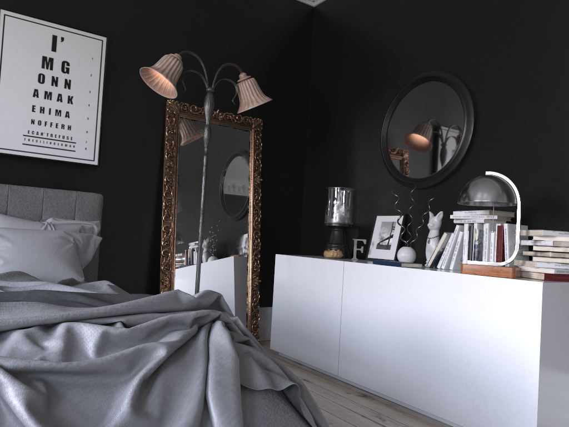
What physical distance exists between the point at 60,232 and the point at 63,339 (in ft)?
6.58

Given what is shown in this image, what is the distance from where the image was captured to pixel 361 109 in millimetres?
4556

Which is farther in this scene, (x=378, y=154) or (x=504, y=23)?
(x=378, y=154)

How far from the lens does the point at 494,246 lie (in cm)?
299

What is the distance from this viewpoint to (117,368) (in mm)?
1494

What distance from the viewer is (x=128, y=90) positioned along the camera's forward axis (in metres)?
4.18

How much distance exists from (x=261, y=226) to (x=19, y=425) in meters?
3.70

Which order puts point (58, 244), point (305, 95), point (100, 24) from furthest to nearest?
1. point (305, 95)
2. point (100, 24)
3. point (58, 244)

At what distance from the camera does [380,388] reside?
10.6 feet

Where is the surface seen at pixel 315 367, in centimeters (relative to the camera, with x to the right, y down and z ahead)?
(24, 114, 391)

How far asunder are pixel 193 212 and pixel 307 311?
136cm

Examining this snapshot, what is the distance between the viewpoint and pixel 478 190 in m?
2.71

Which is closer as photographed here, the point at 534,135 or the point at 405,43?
the point at 534,135

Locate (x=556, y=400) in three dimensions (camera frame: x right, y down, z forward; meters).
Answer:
(1.37, 0.89, 2.49)

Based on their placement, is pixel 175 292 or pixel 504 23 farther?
pixel 504 23

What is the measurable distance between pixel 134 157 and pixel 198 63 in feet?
3.54

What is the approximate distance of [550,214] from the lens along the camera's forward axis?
305 cm

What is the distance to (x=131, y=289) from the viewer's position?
4.21 m

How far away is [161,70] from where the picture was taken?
354 centimetres

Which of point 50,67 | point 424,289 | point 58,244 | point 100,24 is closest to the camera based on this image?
point 424,289

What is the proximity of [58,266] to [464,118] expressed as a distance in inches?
117

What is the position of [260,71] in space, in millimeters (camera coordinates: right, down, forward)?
(-241, -1514, 4914)

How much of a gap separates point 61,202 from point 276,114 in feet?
7.44
